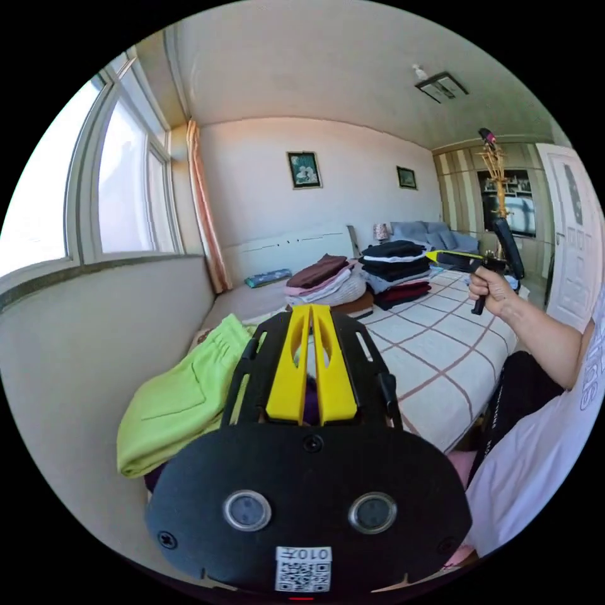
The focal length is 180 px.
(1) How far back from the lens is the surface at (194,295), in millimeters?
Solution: 1593 millimeters
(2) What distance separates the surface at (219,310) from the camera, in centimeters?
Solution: 179.7 centimeters
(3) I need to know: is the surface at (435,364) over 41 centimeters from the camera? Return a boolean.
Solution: true
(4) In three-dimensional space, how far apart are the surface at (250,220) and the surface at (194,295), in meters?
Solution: 1.707 meters
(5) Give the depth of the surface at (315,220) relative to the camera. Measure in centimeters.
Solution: 293.9 centimeters
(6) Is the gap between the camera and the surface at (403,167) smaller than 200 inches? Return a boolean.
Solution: true
